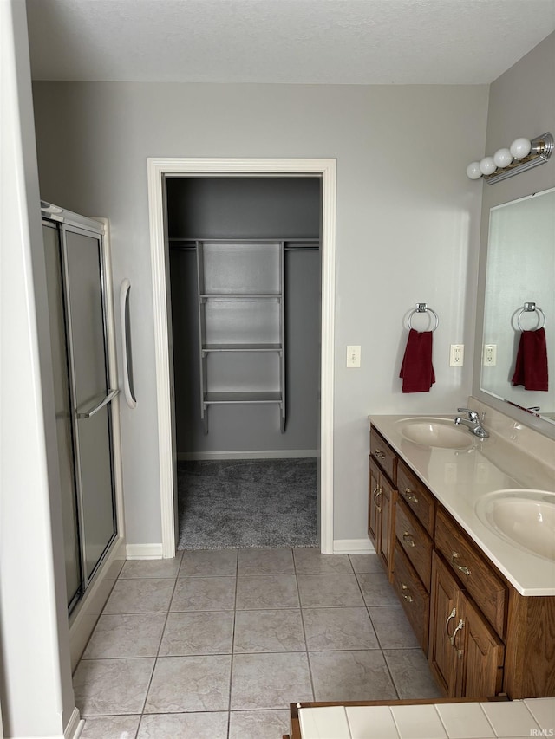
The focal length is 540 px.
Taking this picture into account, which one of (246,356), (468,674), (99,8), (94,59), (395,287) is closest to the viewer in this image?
(468,674)

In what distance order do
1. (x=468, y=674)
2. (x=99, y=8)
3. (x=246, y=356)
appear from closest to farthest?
1. (x=468, y=674)
2. (x=99, y=8)
3. (x=246, y=356)

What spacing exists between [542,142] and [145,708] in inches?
108

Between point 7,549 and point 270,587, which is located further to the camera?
point 270,587

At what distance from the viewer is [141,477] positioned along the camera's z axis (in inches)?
123

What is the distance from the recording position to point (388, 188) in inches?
116

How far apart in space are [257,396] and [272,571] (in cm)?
193

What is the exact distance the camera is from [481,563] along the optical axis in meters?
1.61

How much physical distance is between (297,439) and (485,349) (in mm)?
2380

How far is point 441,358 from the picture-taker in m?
3.06

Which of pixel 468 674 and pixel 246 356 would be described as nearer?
pixel 468 674

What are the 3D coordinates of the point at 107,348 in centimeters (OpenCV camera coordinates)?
(-93, -11, 296)

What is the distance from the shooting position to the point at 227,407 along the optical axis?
15.9 ft

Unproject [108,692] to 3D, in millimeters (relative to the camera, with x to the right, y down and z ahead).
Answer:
(-662, 1270, 2135)

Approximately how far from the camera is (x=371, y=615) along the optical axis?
2.62 m

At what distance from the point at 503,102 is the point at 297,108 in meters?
1.02

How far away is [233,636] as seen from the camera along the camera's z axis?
2479 mm

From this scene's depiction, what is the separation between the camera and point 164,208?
2.97m

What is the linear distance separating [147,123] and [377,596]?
272 centimetres

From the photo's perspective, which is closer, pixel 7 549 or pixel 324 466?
pixel 7 549

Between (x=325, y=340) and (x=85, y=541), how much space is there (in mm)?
1594

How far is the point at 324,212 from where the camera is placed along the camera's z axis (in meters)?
2.95

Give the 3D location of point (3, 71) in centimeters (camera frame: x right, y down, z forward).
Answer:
(-77, -84, 153)
